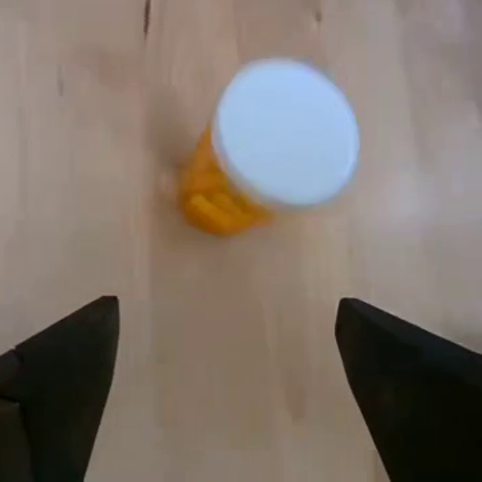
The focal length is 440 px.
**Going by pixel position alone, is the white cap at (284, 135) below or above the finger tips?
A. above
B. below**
A. above

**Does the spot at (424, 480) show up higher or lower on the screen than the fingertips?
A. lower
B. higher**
A. lower

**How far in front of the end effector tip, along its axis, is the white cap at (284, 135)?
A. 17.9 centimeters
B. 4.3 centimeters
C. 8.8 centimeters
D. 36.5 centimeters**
B. 4.3 centimeters

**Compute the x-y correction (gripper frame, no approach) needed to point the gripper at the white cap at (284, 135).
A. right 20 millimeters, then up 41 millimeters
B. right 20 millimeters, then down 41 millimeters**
A. right 20 millimeters, then up 41 millimeters

